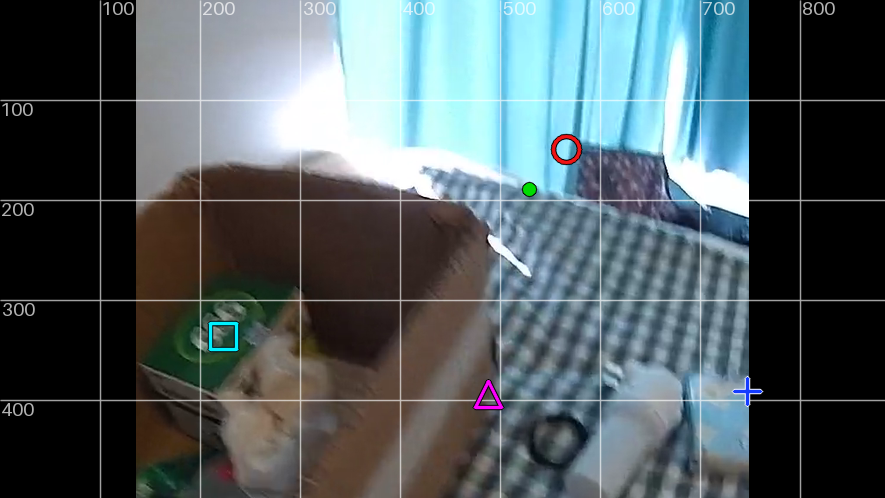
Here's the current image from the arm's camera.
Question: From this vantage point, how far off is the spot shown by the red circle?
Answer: about 53.3 inches

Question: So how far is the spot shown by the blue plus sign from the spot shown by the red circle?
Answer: about 43.5 inches

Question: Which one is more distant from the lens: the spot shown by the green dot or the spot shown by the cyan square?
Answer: the spot shown by the green dot

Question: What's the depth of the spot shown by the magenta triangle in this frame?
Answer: about 13.2 inches

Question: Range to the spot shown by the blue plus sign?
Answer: about 12.4 inches

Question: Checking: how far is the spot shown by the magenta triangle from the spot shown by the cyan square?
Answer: about 7.0 inches

